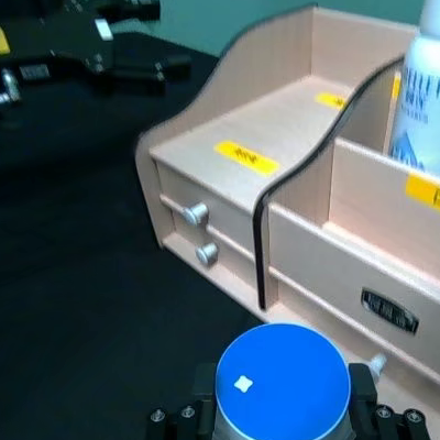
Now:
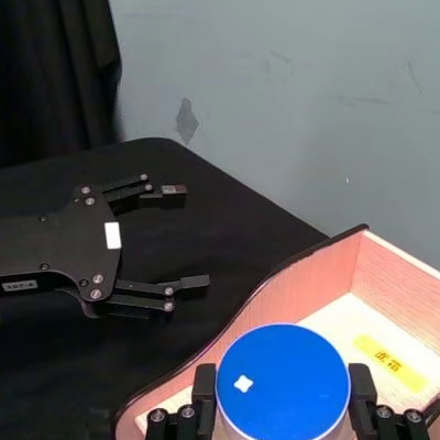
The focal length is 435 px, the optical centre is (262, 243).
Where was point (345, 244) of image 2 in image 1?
[299, 20]
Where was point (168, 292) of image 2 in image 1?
[158, 66]
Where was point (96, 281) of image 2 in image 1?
[96, 59]
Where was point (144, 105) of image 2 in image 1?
hidden
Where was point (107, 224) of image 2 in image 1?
[97, 21]
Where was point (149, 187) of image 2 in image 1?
out of view
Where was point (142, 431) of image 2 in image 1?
[155, 157]
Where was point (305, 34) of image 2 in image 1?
out of view
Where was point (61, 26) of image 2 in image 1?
out of view
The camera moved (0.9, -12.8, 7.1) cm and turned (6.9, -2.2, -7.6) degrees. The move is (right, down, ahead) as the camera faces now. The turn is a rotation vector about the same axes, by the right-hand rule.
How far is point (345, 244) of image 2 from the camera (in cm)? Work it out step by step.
Match in image 1: (299, 20)
Lens distortion: small
With the camera's turn undone = (299, 20) rotated by (-6.9, 2.2, 7.6) degrees = (338, 89)
Shift in y = 89 - 244 = -155 px
Pixels from centre = 89 - 243 = -154 px
Depth = (focal length * move down - pixels from centre * move ahead) / shift = (435 * (-12.8) - (-154) * 7.1) / (-155) = (-5568 - (-1093.4)) / (-155) = -4474.6 / (-155) = 28.9 cm
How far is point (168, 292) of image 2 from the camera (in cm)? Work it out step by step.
Match in image 1: (158, 66)
Lens distortion: small
With the camera's turn undone = (158, 66) rotated by (-6.9, 2.2, 7.6) degrees = (199, 115)
Shift in y = 115 - 292 = -177 px
Pixels from centre = 115 - 243 = -128 px
Depth = (focal length * move down - pixels from centre * move ahead) / shift = (435 * (-12.8) - (-128) * 7.1) / (-177) = (-5568 - (-908.8)) / (-177) = -4659.2 / (-177) = 26.3 cm
